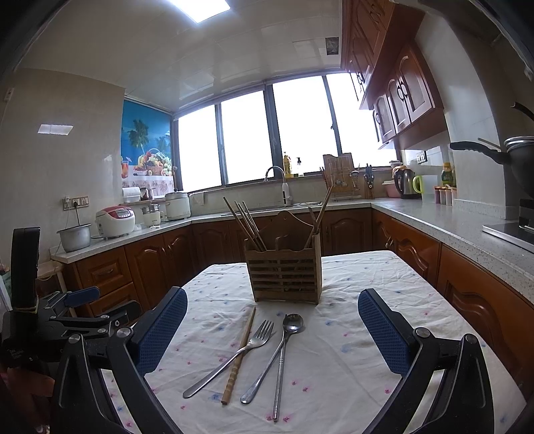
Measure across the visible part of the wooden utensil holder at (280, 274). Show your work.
Actual size: about 14.9 cm
Edge pixels: (249, 273), (321, 269)
Size in pixels = sqrt((321 - 249)^2 + (273 - 269)^2) = 72 px
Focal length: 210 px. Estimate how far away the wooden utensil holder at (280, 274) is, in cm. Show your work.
Depth = focal length * actual size / size in pixels = 210 * 14.9 / 72 = 43.5 cm
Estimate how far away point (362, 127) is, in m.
1.800
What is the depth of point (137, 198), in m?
1.663
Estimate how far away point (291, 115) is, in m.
1.984
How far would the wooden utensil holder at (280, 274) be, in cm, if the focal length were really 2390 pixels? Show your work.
Depth = focal length * actual size / size in pixels = 2390 * 14.9 / 72 = 494.6 cm
